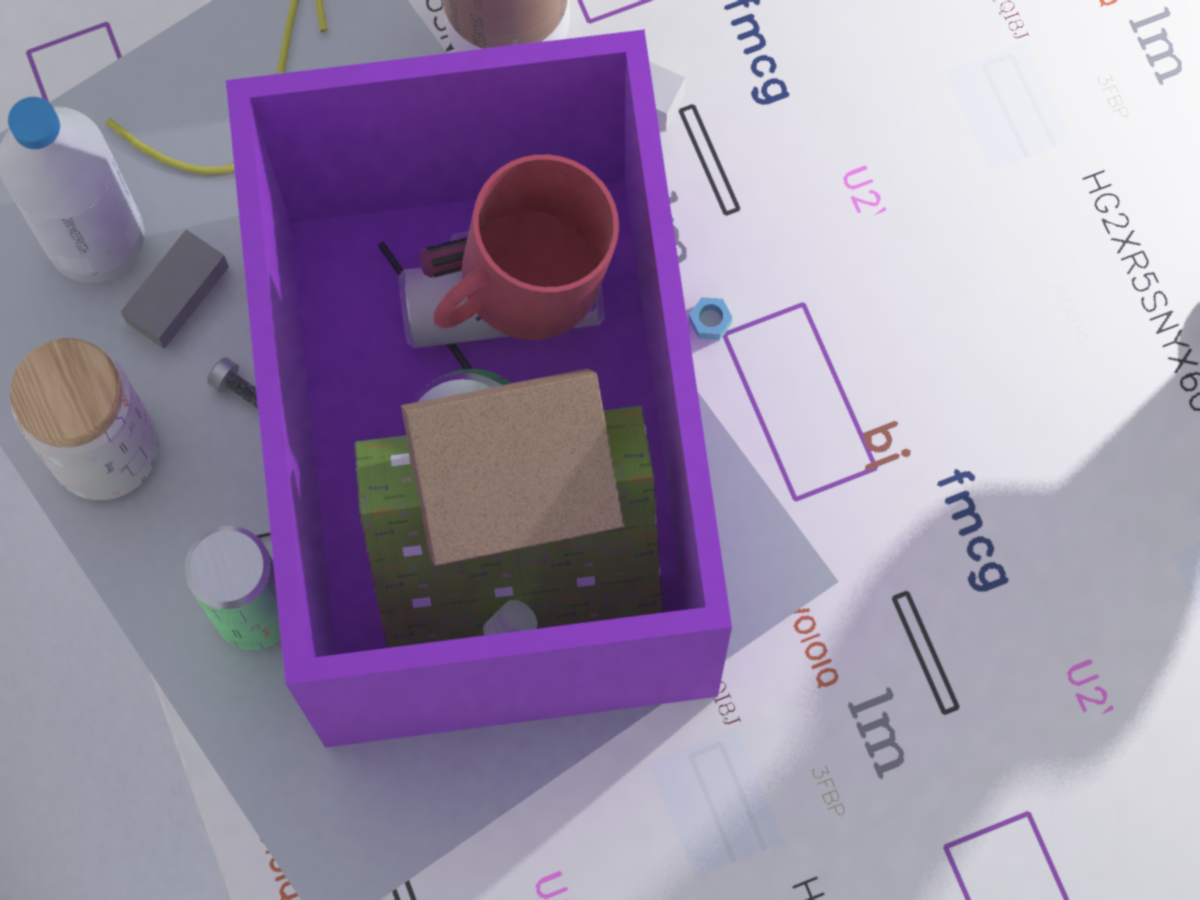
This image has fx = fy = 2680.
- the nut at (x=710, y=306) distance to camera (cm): 183
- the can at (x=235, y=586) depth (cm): 165
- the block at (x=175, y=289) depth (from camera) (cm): 182
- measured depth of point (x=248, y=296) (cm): 161
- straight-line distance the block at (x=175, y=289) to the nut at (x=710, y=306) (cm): 36
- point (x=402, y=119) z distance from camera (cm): 171
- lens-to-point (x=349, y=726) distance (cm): 170
